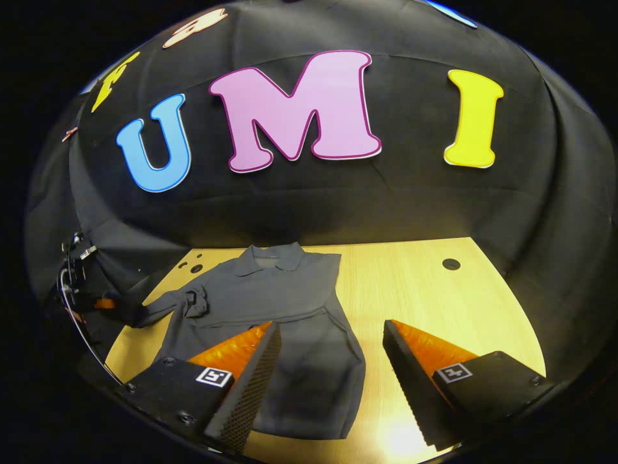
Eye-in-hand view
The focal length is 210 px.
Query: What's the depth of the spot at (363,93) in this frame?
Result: Approximately 12.5 in.
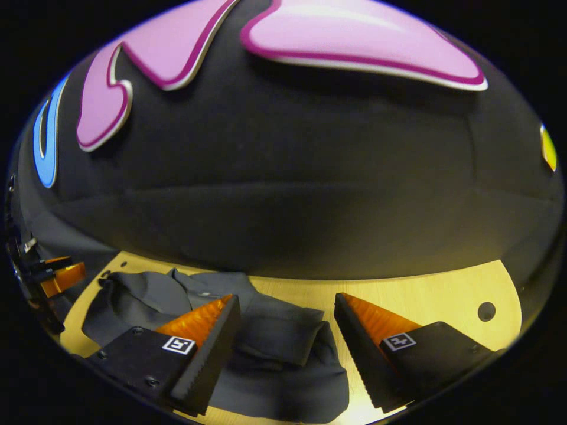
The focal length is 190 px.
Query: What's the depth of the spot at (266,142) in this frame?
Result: Approximately 5.1 in.
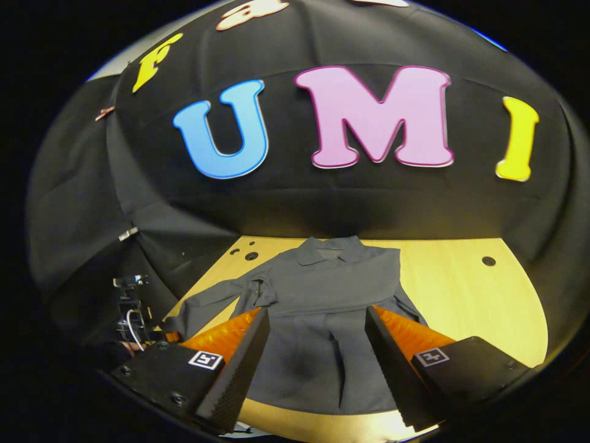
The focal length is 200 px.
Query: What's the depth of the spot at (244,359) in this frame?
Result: Approximately 3.1 in.
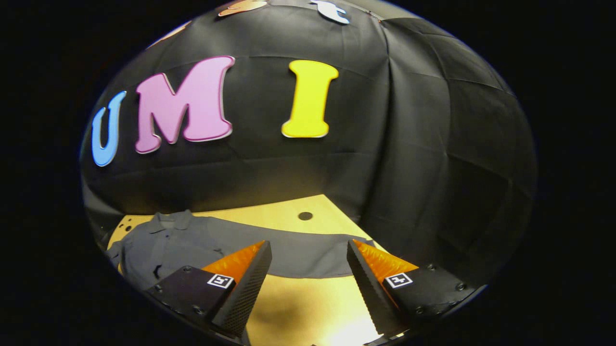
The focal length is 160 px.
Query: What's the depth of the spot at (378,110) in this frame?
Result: Approximately 20.9 in.
